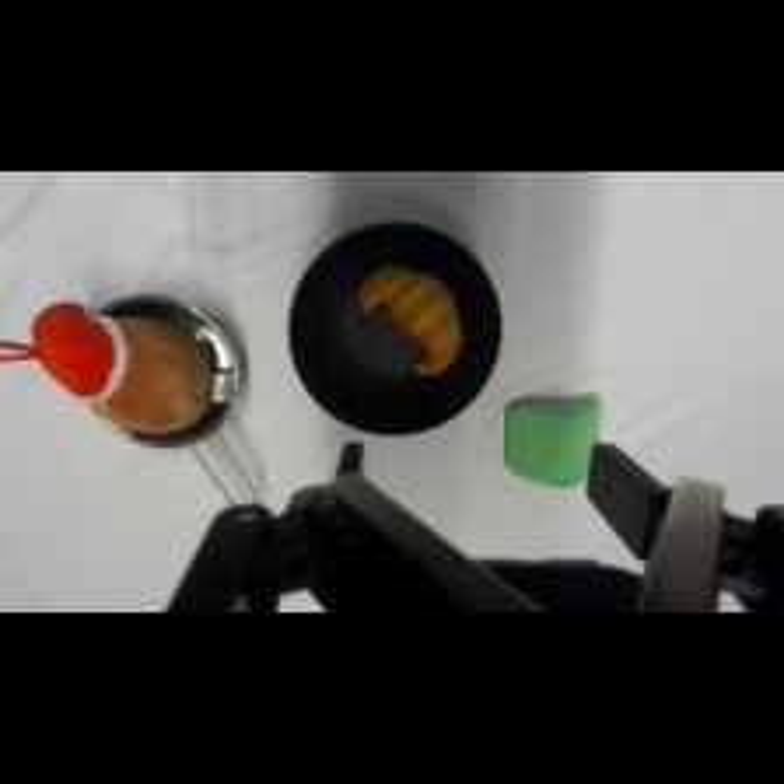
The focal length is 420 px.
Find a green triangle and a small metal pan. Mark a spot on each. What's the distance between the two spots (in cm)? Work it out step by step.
Green triangle: at (551, 439), depth ~ 41.0 cm
Small metal pan: at (208, 358), depth ~ 39.3 cm
Difference across the image ~ 33.4 cm
Depth difference = 41.0 - 39.3 = 1.7 cm
Total distance = sqrt(difference across the image**2 + depth difference**2) = sqrt(33.4**2 + 1.7**2) = 33.4 cm
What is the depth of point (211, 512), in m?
0.452
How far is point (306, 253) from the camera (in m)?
0.388
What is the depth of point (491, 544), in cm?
48.6
